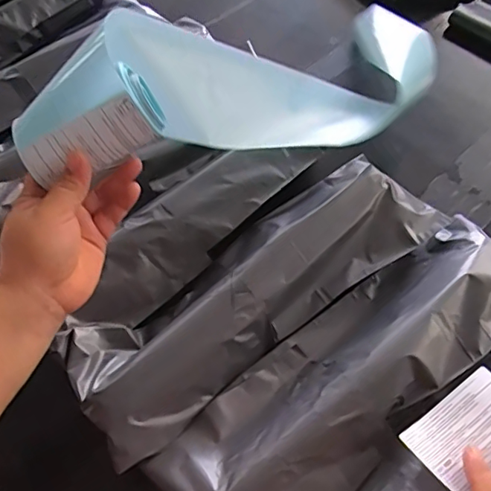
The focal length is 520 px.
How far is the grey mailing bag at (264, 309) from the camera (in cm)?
51.9
